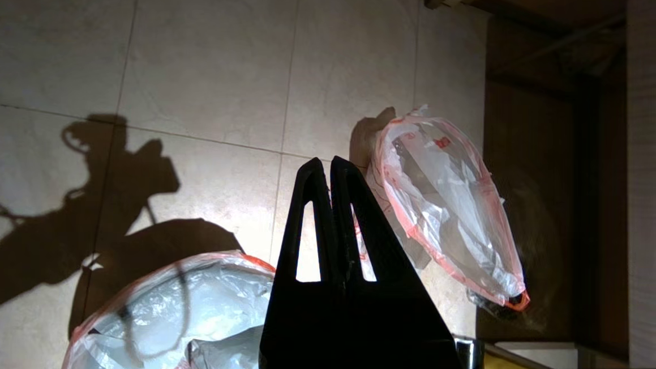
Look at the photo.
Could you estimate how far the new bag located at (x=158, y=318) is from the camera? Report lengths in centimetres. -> 40.2
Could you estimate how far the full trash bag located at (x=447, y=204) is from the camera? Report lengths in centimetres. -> 61.7
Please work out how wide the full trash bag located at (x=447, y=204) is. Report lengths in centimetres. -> 16.9
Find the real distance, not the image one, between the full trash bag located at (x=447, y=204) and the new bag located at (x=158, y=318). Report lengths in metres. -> 0.474
